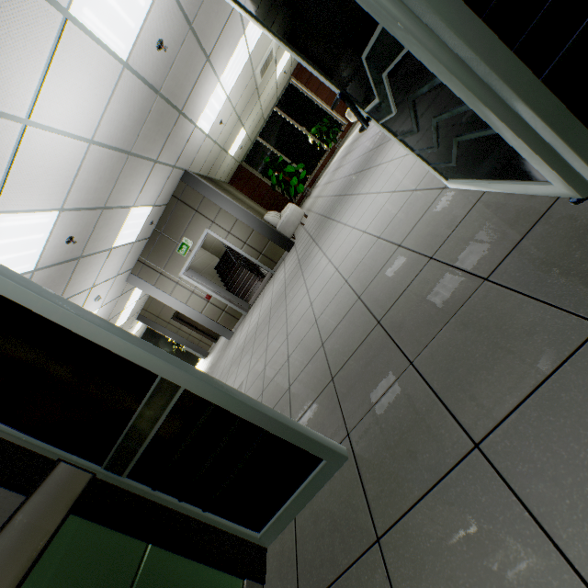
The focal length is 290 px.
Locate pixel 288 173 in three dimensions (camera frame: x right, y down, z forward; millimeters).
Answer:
(-222, -5317, 12938)

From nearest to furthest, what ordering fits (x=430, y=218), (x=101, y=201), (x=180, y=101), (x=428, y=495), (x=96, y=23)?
1. (x=428, y=495)
2. (x=430, y=218)
3. (x=96, y=23)
4. (x=101, y=201)
5. (x=180, y=101)

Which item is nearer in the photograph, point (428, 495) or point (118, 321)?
point (428, 495)

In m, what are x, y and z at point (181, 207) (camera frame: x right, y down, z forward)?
(-2.91, -2.24, 7.59)

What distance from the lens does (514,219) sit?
1.35m

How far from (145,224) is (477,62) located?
24.2ft

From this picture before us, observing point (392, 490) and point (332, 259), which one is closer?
point (392, 490)

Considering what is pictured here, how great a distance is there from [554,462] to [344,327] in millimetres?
1579

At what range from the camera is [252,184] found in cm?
1327

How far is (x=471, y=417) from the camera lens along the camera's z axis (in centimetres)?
100

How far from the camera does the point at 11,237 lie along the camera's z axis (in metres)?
3.42

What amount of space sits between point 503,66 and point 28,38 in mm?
3414

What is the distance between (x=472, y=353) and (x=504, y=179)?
2.89 feet

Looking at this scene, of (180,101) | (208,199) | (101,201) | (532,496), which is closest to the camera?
(532,496)

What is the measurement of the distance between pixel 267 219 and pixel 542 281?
8.23 metres

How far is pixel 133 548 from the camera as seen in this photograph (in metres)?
1.28

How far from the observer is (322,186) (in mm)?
10117

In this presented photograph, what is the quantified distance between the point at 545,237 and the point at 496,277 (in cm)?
22

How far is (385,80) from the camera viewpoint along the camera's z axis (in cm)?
128

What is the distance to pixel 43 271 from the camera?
4379 mm

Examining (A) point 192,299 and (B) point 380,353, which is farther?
(A) point 192,299

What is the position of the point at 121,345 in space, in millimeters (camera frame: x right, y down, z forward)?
(-702, 211, 1197)

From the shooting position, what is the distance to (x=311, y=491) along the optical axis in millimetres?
1480
